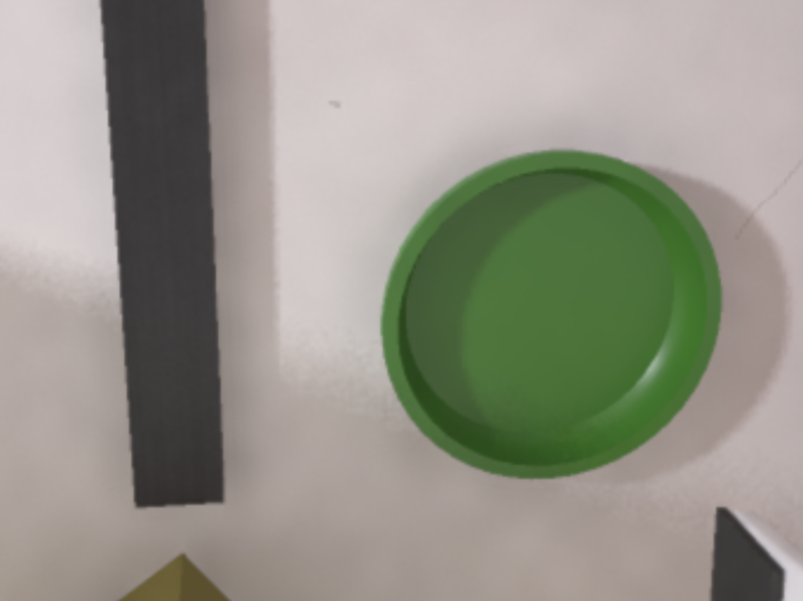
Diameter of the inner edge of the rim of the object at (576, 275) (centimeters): 5
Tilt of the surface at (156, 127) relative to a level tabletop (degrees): 0
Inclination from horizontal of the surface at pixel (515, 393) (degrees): 0
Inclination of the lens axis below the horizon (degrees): 69
